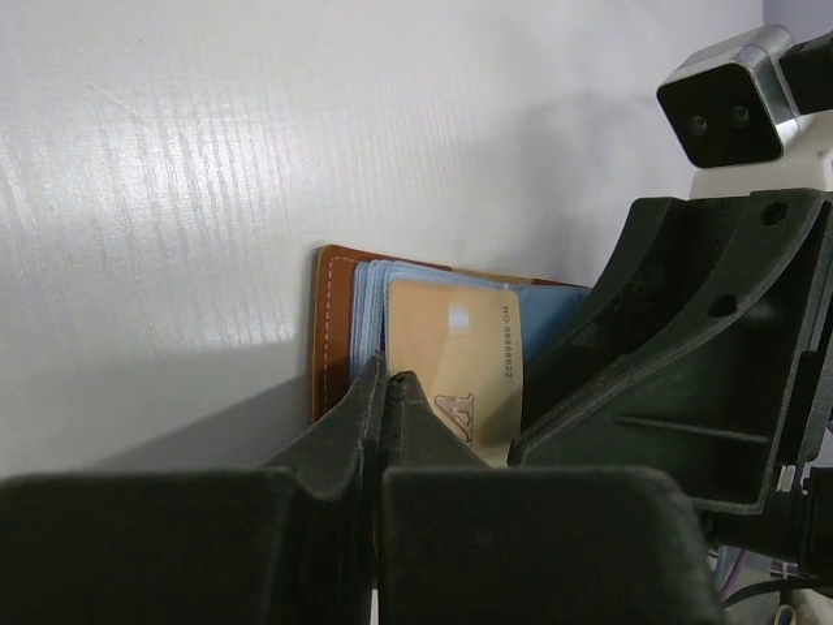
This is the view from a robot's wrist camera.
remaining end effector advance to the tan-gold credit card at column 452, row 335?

0.019 meters

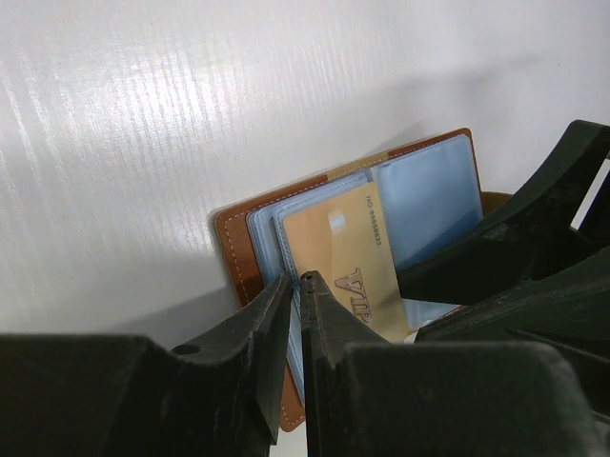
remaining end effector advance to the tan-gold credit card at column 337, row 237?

0.022 meters

